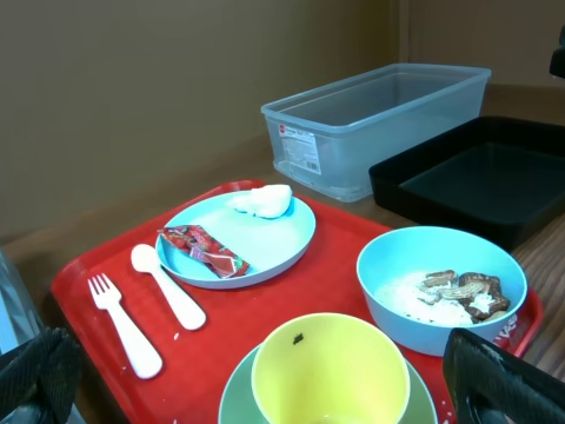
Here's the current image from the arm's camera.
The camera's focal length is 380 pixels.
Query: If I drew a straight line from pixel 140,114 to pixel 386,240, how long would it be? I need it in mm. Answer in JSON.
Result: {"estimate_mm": 447}
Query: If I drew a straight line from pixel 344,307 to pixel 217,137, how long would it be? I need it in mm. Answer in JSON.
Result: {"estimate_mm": 465}
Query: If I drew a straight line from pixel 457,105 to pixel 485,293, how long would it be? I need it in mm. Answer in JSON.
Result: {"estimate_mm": 337}
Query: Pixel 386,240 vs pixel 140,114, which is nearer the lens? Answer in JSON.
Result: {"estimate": "pixel 386,240"}
